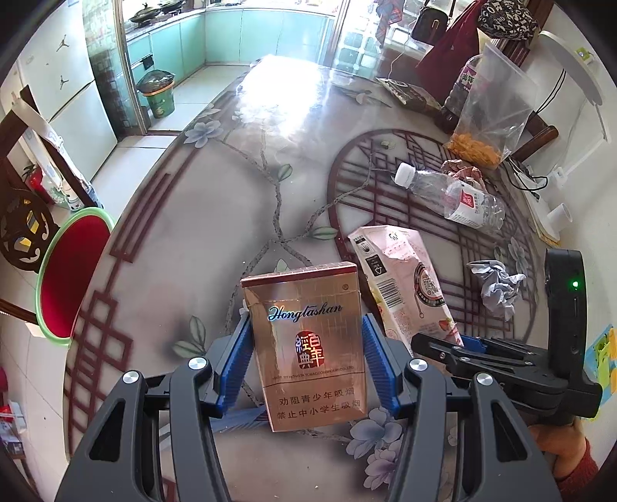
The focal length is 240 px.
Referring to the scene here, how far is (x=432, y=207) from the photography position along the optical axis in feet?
0.96

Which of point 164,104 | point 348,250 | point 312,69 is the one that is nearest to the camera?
point 348,250

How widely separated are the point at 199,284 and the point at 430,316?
0.665 ft

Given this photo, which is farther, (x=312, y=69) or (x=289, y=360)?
(x=312, y=69)

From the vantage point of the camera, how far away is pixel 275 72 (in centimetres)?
40.2

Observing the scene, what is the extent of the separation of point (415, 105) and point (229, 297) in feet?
1.75

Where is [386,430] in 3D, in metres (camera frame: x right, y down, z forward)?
(0.074, 0.162, 0.174)

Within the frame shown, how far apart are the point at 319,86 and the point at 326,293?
474 mm

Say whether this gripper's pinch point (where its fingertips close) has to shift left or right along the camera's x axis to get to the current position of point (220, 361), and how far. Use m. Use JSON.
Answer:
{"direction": "left", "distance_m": 0.033}

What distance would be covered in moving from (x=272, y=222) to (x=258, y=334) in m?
0.16

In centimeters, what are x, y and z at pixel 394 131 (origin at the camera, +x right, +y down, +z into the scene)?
(15.4, -23.2, 36.3)

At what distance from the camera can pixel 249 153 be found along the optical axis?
0.28 meters

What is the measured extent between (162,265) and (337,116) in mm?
349

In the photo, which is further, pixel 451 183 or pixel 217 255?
pixel 451 183

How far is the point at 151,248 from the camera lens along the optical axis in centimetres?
20.8

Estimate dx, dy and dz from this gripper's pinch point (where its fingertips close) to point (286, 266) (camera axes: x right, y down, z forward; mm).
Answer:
(-21, -29, 96)

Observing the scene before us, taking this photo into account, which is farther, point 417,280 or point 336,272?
point 417,280

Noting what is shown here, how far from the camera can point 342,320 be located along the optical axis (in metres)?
0.11

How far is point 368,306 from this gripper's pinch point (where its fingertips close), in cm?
10.8

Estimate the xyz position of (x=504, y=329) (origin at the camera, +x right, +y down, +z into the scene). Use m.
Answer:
(0.278, 0.099, 0.240)

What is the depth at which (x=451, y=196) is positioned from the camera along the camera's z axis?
256mm

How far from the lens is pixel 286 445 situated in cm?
15.8

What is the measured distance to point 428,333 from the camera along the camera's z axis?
0.539ft

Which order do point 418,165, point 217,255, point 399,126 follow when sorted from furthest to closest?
point 399,126
point 418,165
point 217,255

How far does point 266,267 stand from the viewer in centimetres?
22.2

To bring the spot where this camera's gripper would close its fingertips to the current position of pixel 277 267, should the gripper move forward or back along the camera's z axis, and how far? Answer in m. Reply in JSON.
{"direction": "forward", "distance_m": 0.094}

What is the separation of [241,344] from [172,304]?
0.14 metres
